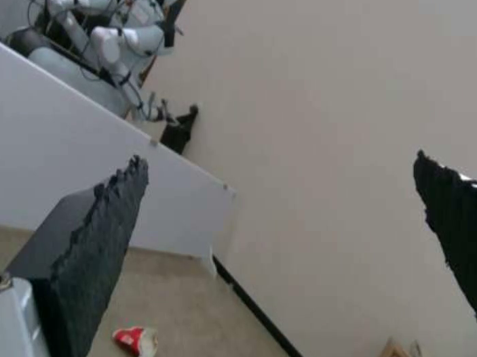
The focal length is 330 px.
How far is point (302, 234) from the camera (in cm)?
205.4
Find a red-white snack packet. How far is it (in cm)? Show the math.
Location: (139, 339)
Edges: (117, 343), (157, 343)
Span in pixels = 157 - 117 = 40 px
Real span ≈ 12.6 cm
Depth = focal length * real span / span in pixels = 330 * 12.6 / 40 = 104.0 cm
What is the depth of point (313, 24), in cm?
225.7
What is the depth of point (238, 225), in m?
2.225
